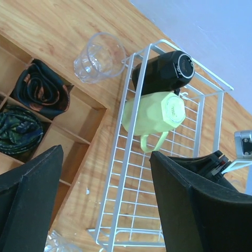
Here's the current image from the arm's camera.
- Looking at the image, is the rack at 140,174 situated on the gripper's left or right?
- I'd say right.
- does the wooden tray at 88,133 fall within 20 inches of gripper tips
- yes
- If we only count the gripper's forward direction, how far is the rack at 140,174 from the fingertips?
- 6.3 inches.
